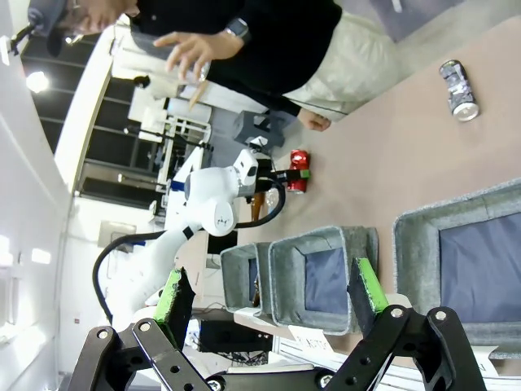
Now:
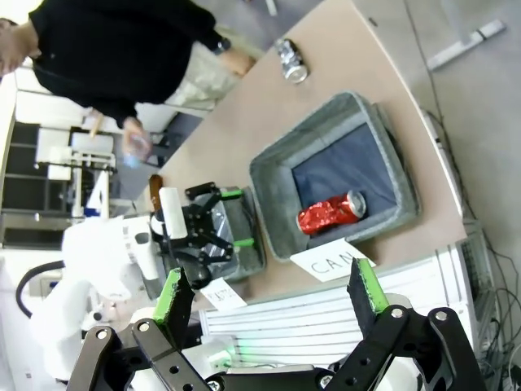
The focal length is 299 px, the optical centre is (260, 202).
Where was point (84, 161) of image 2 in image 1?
[178, 127]
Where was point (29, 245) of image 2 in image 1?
[108, 198]
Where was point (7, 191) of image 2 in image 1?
[93, 142]
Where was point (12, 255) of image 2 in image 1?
[88, 204]
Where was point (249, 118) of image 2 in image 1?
[391, 144]
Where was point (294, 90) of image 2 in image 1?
[457, 128]
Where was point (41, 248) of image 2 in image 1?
[119, 203]
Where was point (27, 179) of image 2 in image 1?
[116, 134]
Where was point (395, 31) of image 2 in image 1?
out of view
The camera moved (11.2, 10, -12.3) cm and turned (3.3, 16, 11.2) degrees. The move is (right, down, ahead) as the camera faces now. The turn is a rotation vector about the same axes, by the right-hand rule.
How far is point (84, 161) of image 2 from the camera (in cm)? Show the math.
Same point in image 1: (178, 127)
Lens distortion: too large to triangulate
Estimated depth ≈ 462.1 cm
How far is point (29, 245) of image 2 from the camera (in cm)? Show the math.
Same point in image 1: (108, 198)
Lens distortion: too large to triangulate
Estimated depth ≈ 457.3 cm
